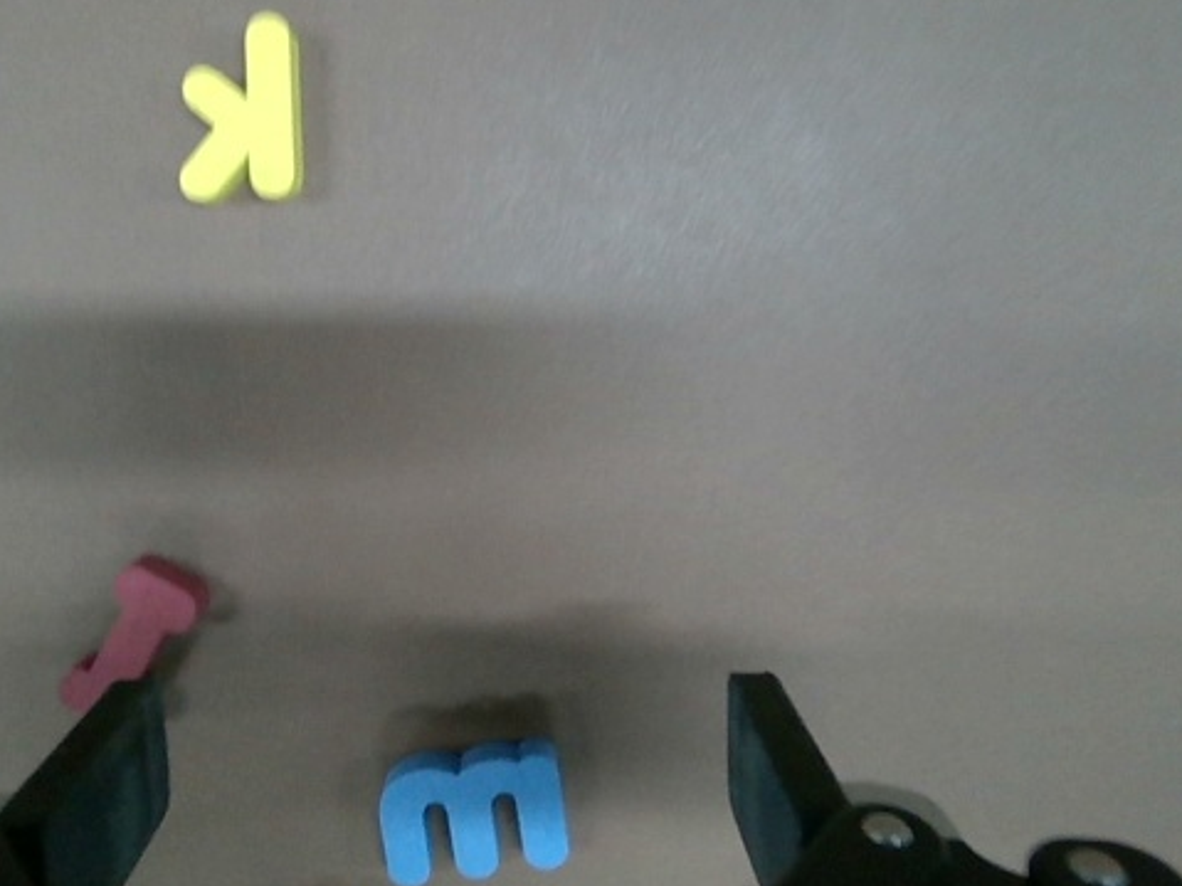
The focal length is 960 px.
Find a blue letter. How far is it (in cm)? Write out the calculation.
Location: (477, 815)
Edge pixels: (381, 824), (564, 800)
Size in pixels = sqrt((564 - 381)**2 + (824 - 800)**2) = 185 px
Physical size ~ 3.6 cm
Depth = focal length * physical size / size in pixels = 960 * 3.6 / 185 = 18.7 cm
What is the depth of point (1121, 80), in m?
0.186
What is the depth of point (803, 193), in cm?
18.7
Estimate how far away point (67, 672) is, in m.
0.191
